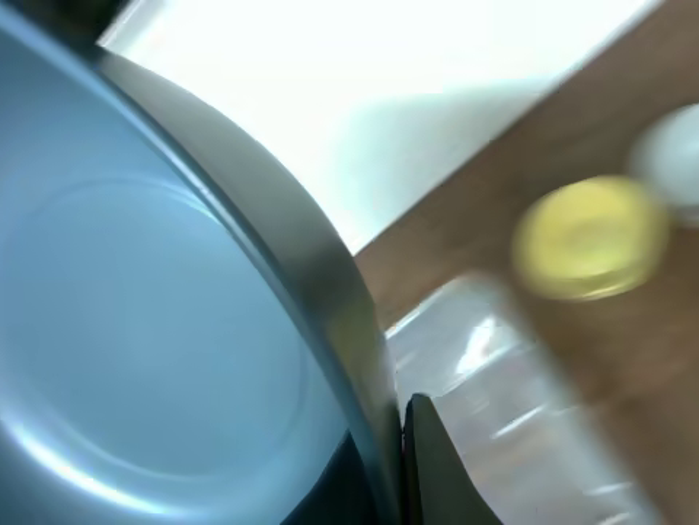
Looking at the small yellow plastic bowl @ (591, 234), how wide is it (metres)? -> Maybe 0.150 m.
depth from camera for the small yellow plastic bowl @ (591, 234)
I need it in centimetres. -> About 47.9 cm from the camera.
